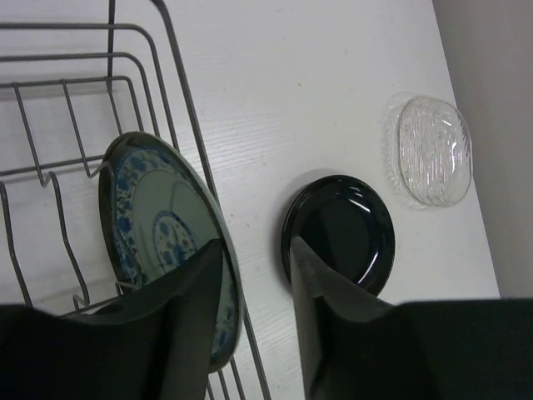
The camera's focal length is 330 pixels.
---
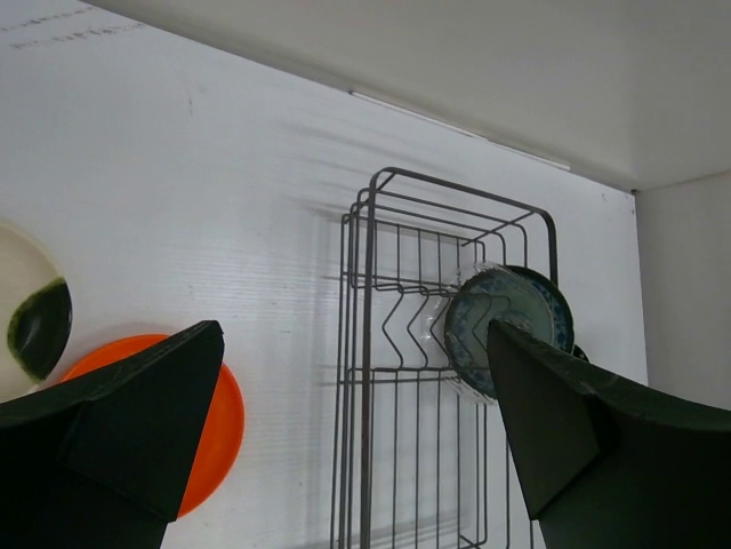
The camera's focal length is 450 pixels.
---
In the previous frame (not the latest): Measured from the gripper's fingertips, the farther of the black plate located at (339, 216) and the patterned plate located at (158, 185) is the black plate.
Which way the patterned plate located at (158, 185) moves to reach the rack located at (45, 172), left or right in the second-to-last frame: left.
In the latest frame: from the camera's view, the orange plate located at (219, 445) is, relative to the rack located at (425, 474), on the left.
